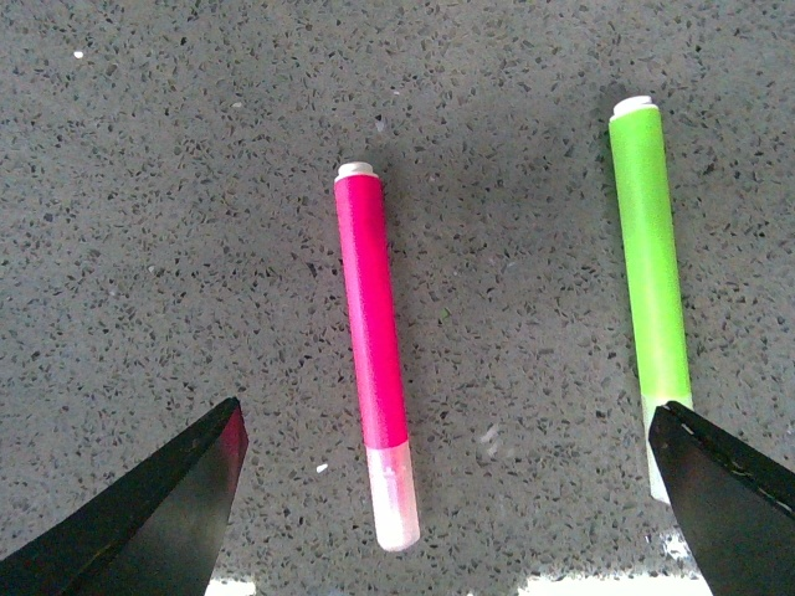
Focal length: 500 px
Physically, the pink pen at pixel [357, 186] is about 0.13 meters in length.
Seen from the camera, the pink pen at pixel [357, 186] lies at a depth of 0.16 meters.
